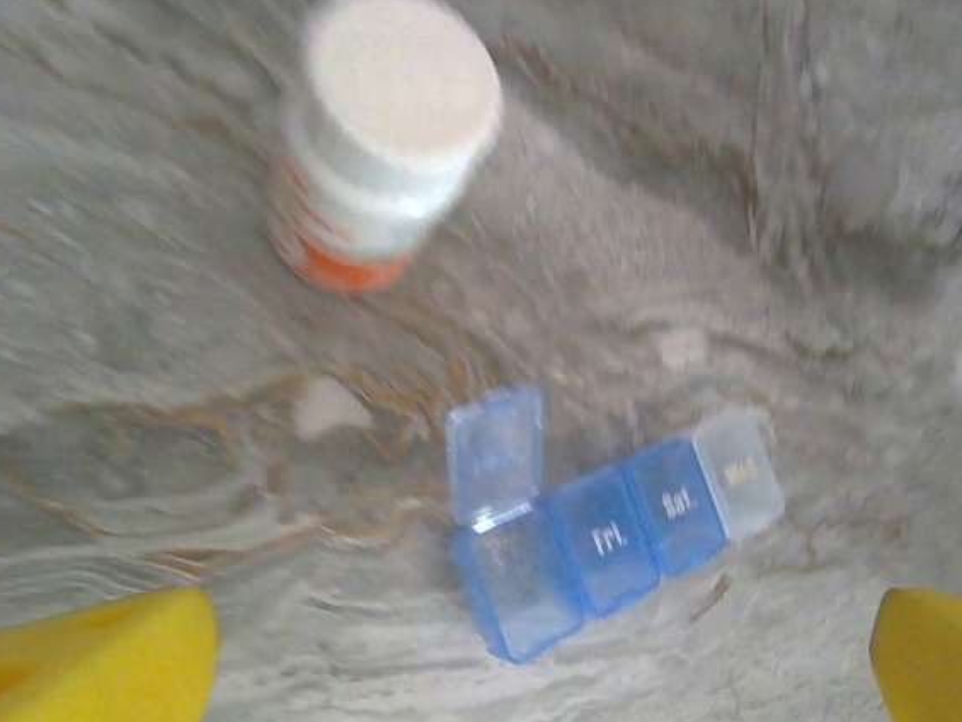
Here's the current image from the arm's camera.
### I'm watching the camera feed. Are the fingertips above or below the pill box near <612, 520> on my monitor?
Below

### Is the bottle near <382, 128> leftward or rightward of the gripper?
Left

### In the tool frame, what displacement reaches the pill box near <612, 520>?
Right 0.021 m, down 0.055 m, forward 0.095 m

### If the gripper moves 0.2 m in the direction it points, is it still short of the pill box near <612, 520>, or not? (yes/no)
No

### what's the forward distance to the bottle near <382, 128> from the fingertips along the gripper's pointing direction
0.070 m

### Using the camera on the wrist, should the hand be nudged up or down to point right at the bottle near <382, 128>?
Up

